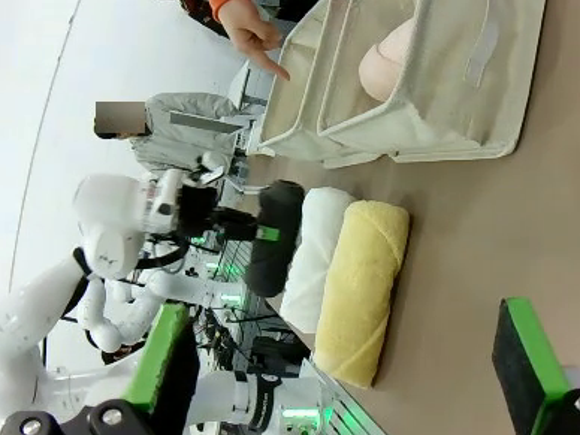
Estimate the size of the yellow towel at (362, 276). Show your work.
Real span ≈ 21.1 cm
Edge pixels: (339, 378), (380, 202)
Span in the image = √((380 − 339)² + (378 − 202)²) = 181 px
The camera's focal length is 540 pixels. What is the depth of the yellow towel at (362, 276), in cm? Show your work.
Depth = focal length × real span ÷ span in the image = 540 × 21.1 ÷ 181 = 63.0 cm
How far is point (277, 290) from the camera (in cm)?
95.3
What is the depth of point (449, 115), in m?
0.465
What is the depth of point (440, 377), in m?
0.502
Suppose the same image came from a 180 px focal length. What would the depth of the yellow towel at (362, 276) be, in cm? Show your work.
Depth = focal length × real span ÷ span in the image = 180 × 21.1 ÷ 181 = 21.0 cm
